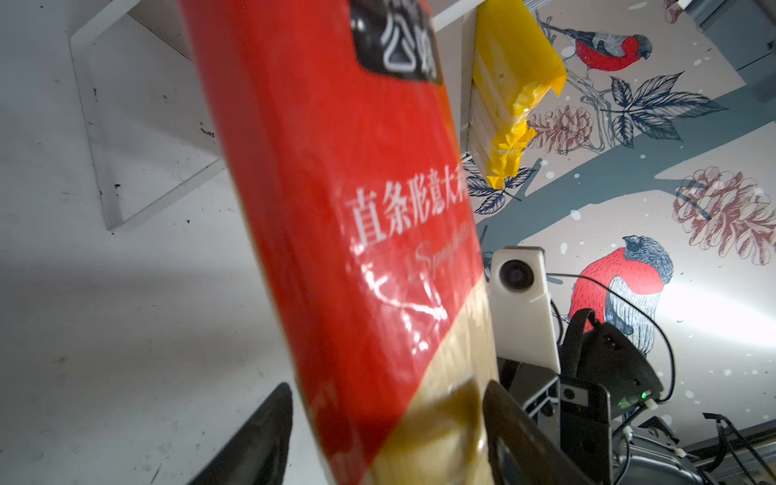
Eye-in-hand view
Prompt: Which direction, right or left, in the image should the red spaghetti pack at (321,76) be carried to place it onto the top yellow pack at (518,64)?
Response: right

Prompt: If both were identical tools, which would look larger to this wrist camera, the top yellow pack at (518,64) or the red spaghetti pack at (321,76)?
Response: the red spaghetti pack

Prompt: To make the top yellow pack at (518,64)'s bounding box enclose the red spaghetti pack at (321,76) as well, do you extend it on the right or left side?
Response: left

Prompt: Stretching a string straight from the camera to each, which of the top yellow pack at (518,64) or the red spaghetti pack at (321,76) needs less string?
Response: the red spaghetti pack

